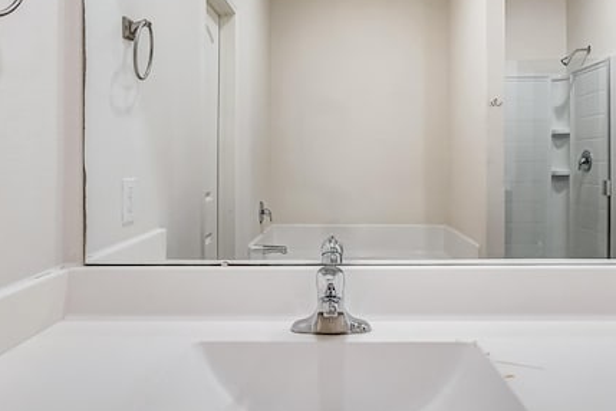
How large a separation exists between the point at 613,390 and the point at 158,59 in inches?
40.7

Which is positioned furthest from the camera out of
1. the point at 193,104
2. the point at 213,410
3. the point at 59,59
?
the point at 193,104

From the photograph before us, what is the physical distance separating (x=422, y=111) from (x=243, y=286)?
52 centimetres

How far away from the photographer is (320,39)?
1.15m

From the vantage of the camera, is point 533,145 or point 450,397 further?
point 533,145

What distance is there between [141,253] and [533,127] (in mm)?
837

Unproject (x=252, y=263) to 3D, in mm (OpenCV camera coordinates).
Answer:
(-111, 116, 1091)

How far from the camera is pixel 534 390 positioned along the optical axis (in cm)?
68

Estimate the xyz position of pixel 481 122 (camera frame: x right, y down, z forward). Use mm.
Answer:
(362, -172, 1091)

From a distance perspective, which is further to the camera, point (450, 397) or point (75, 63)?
point (75, 63)

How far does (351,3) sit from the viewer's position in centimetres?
115

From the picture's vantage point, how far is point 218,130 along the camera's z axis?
3.89 ft

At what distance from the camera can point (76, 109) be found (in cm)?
104

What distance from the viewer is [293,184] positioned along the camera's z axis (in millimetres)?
1160

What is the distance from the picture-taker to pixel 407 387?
34.2 inches

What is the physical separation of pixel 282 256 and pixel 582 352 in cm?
58

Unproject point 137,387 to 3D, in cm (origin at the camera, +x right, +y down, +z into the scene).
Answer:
(-23, 24, 73)

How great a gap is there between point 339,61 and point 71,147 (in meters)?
0.56

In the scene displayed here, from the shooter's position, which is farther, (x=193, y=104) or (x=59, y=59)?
(x=193, y=104)

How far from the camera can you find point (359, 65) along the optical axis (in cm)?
115

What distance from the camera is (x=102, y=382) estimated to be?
0.74 metres

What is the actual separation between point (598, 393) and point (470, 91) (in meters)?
0.65

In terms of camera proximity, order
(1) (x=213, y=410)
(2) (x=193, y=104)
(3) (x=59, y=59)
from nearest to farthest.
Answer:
(1) (x=213, y=410), (3) (x=59, y=59), (2) (x=193, y=104)
